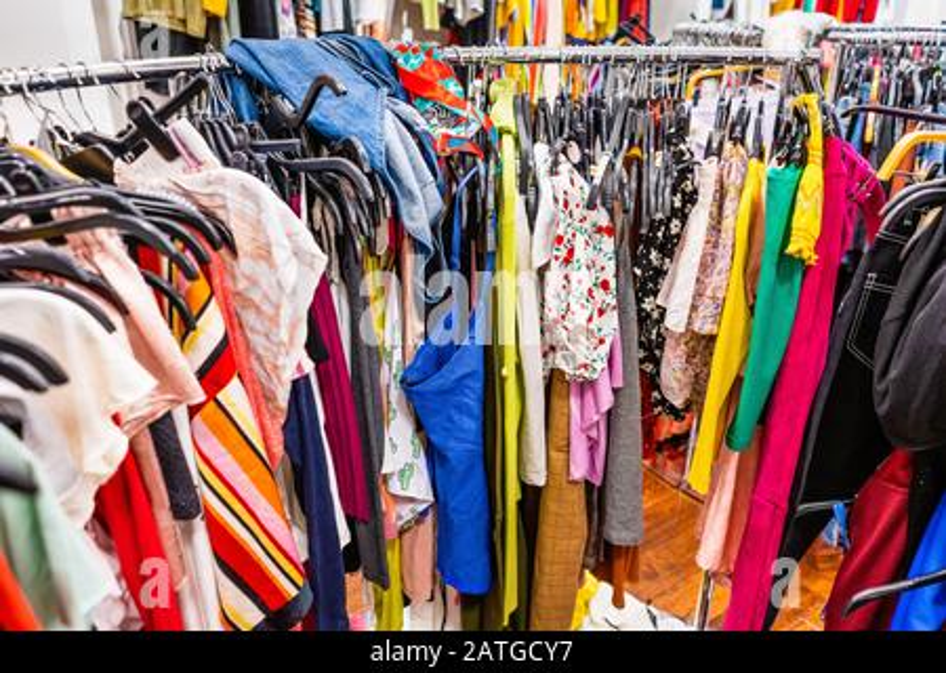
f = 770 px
Input: Measure how far the spot at (x=518, y=373) and the green garment @ (x=507, y=343) are from each other.
Output: About 0.08 m
Input: Find the real distance, not the image one, between the pink garment @ (x=799, y=383) and the blue denim garment @ (x=457, y=430).
Output: About 0.69 m
Input: Could you figure out which of the blue denim garment @ (x=457, y=430) and the black garment @ (x=848, y=396) is farther away?
Output: The blue denim garment
Input: How far away from the viewer does the green garment @ (x=507, y=343) sit?
Output: About 1.55 m
Input: Using depth, how far is the grey knit garment @ (x=625, y=427) from the black garment @ (x=848, y=396)?
Output: About 0.45 m
Input: From where this photo was taken, how far away is the pink garment @ (x=799, y=383)?
Output: About 1.53 m
Input: How far away from the viewer does the spot at (x=757, y=400) sit?
Output: About 1.58 m
Input: What's the depth of the grey knit garment @ (x=625, y=427) in this frame?
Output: About 1.66 m
